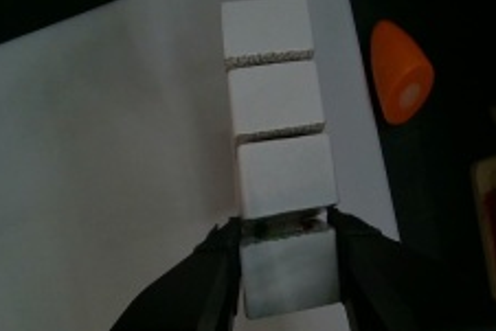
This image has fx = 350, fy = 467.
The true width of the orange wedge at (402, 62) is 0.030 metres.
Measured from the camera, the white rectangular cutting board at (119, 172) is 0.184 metres away.
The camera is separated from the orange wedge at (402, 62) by 0.181 metres.
